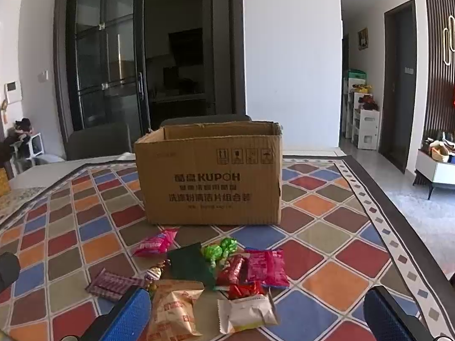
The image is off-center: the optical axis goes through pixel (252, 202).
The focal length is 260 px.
Operator: Estimate the camera-relative 3D coordinates of the pink packet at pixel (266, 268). Units: centimetres. Axes: x right, y forward, z up.
Robot: (1.1, 31.2, -7.1)
